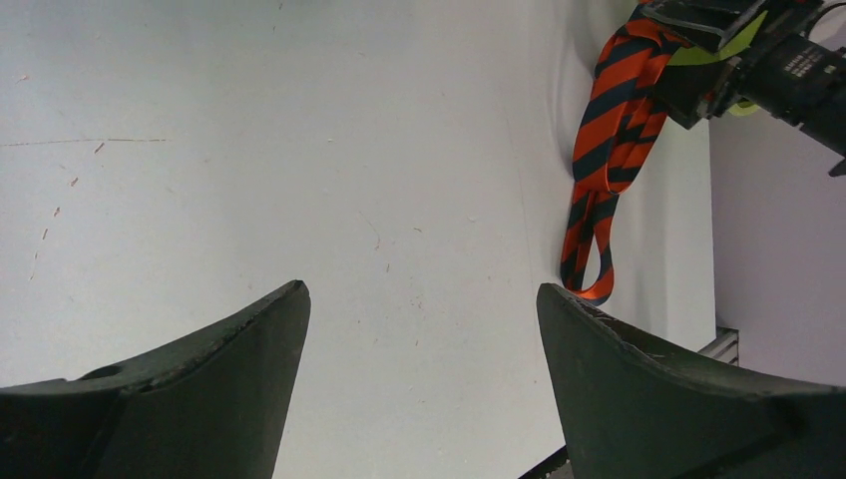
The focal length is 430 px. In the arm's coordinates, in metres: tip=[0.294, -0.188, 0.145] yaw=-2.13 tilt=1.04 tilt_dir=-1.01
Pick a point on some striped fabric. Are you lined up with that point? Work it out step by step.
Striped fabric: pixel (624, 119)
Spot straight below the gripper: (285, 270)
Offset right in the image ≈ 0.326 m
Offset up in the image ≈ 0.139 m
Image right, in the arm's axes = (cos(yaw), sin(yaw)) = (cos(-2.13), sin(-2.13)) = (-0.531, -0.848)
Image up, in the arm's axes = (-sin(yaw), cos(yaw)) = (0.848, -0.531)
Move = offset right * image right + offset up * image up = 0.326 * (-0.531, -0.848) + 0.139 * (0.848, -0.531) = (-0.055, -0.350) m
New position = tip + move = (0.294, -0.188) + (-0.055, -0.350) = (0.239, -0.538) m
Distance to move = sqrt((-0.055)^2 + (-0.350)^2) = 0.354 m
Lined up (within 0.02 m)? 0.354 >= 0.02, so no
